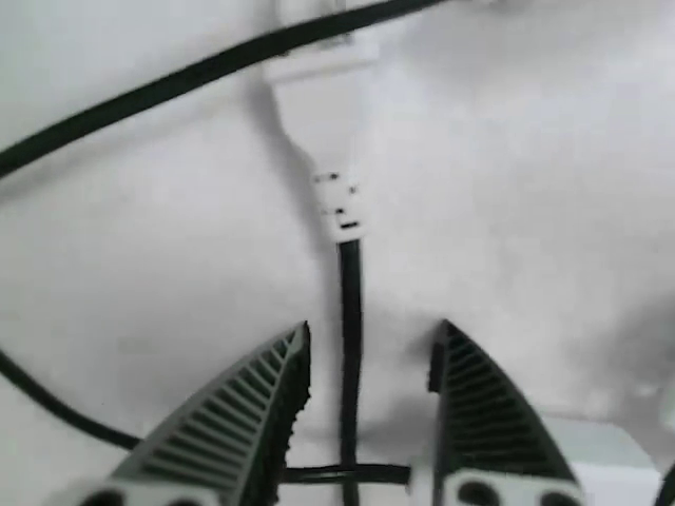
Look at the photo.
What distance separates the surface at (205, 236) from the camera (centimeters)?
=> ~11.5 centimeters
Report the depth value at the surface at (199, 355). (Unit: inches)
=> ~5.1 inches
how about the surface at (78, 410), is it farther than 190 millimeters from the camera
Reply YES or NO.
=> NO
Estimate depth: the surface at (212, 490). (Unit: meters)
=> ~0.078 meters
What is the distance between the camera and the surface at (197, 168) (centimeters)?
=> ~10.8 centimeters
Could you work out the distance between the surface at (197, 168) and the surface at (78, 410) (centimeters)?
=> ~8.3 centimeters
